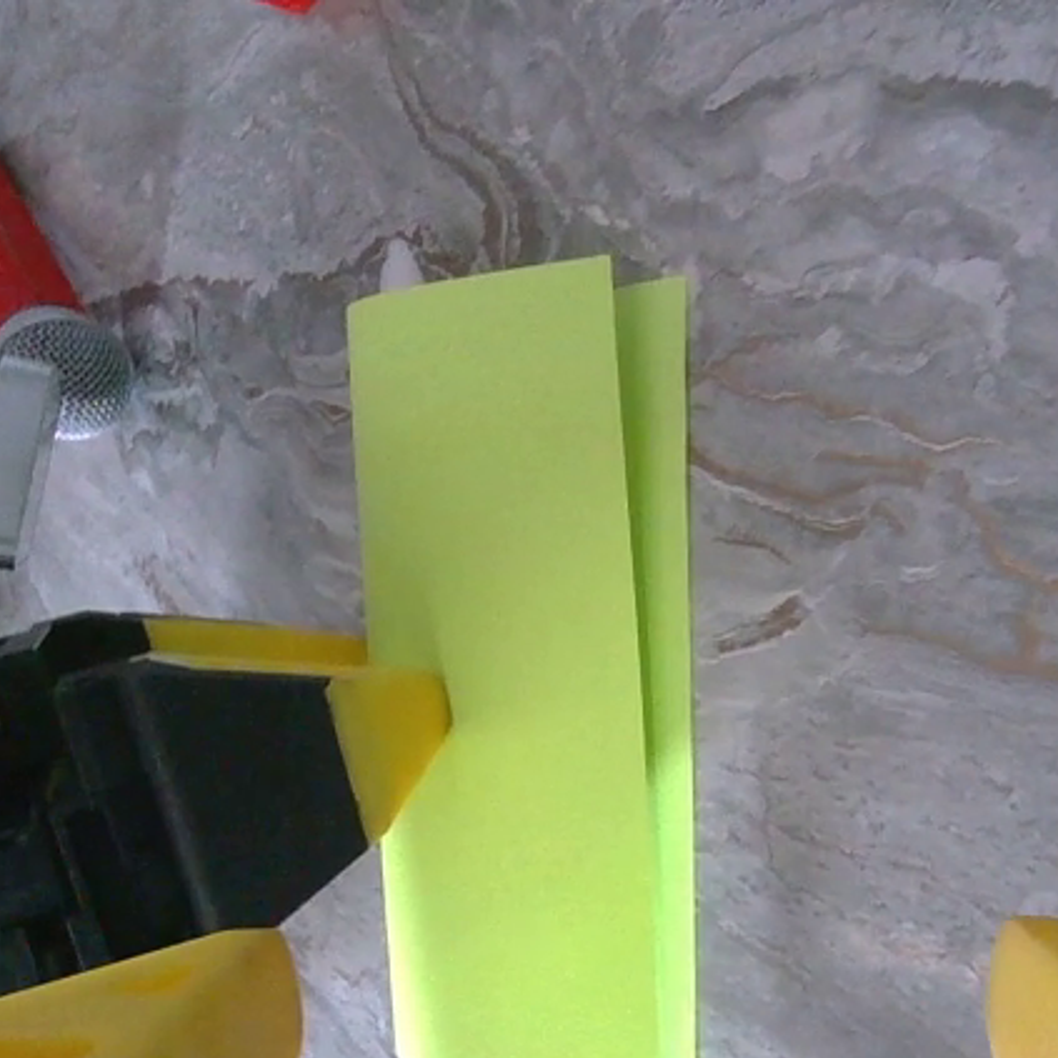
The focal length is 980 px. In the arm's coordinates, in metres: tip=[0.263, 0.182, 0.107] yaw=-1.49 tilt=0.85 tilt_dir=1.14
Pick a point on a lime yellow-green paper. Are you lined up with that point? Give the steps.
Lime yellow-green paper: pixel (534, 886)
Where the gripper would land if it went straight down: (1043, 783)
Gap right in the image ≈ -0.115 m
Gap up in the image ≈ -0.041 m
Image right, in the arm's axes = (cos(yaw), sin(yaw)) = (cos(-1.49), sin(-1.49)) = (0.081, -0.997)
Image up, in the arm's axes = (-sin(yaw), cos(yaw)) = (0.997, 0.081)
Move = gap right × image right + gap up × image up = -0.115 × (0.081, -0.997) + (-0.041) × (0.997, 0.081) = (-0.050, 0.111) m
Target = tip + move = (0.263, 0.182) + (-0.050, 0.111) = (0.213, 0.293) m
Length of the move = √((-0.050)² + 0.111²) = 0.122 m
Lined up (within 0.02 m)? 0.122 ≥ 0.02, so no
